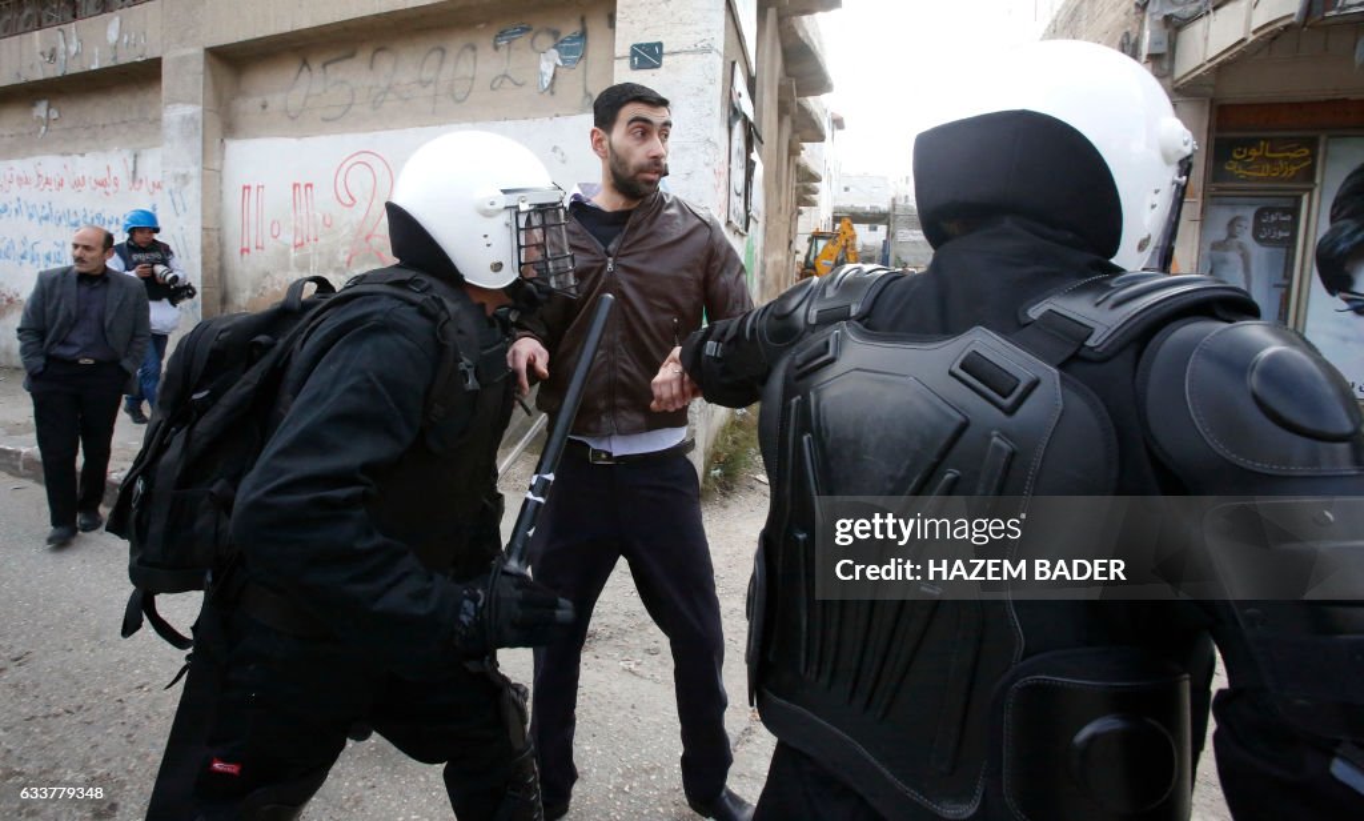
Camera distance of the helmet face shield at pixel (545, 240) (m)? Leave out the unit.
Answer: 1.84
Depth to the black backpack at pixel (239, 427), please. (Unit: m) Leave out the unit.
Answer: 1.69
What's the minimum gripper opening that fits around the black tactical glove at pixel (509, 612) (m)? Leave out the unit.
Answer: 0.13
